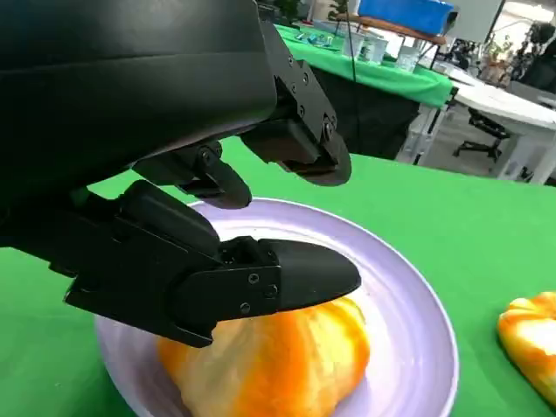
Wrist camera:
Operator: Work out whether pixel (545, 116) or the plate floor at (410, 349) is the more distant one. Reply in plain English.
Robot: Comparing the plate floor at (410, 349) and pixel (545, 116), the more distant object is pixel (545, 116).
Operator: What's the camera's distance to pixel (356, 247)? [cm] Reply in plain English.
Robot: The distance between the camera and pixel (356, 247) comes out to 26.5 centimeters.
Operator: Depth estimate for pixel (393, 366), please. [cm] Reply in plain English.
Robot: The distance between the camera and pixel (393, 366) comes out to 18.8 centimeters.
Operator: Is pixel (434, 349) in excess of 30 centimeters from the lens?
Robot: no
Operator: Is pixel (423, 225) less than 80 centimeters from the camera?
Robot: yes
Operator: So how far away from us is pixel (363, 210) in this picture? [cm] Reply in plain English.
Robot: Seen from the camera, pixel (363, 210) lies at a depth of 36.2 centimeters.
